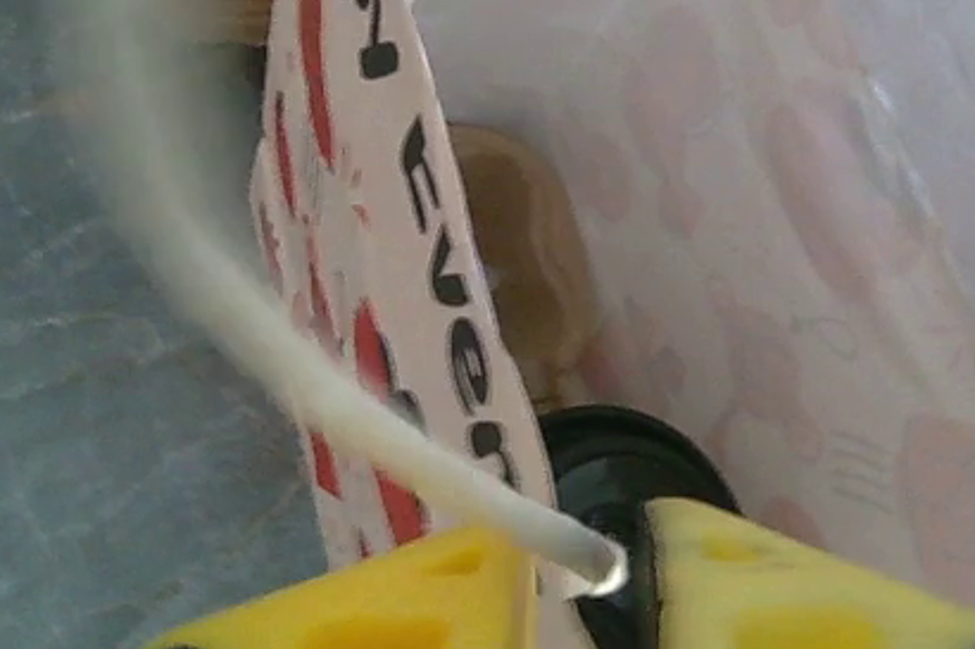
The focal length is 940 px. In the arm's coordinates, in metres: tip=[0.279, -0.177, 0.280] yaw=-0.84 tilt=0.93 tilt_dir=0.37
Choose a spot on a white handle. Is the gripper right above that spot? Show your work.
White handle: pixel (543, 538)
Spot straight below the gripper: (266, 590)
Offset right in the image ≈ -0.009 m (measured in the arm's xy plane; from this camera angle, the point appears right of the landing spot)
Offset up in the image ≈ 0.001 m
Image right, in the arm's axes = (cos(yaw), sin(yaw)) = (cos(-0.84), sin(-0.84)) = (0.667, -0.745)
Image up, in the arm's axes = (-sin(yaw), cos(yaw)) = (0.745, 0.667)
Move = offset right × image right + offset up × image up = -0.009 × (0.667, -0.745) + 0.001 × (0.745, 0.667) = (-0.005, 0.007) m
Goal = tip + move = (0.279, -0.177) + (-0.005, 0.007) = (0.274, -0.170) m
Length of the move = √((-0.005)² + 0.007²) = 0.009 m
Lined up (within 0.02 m)? 0.009 < 0.02, so yes
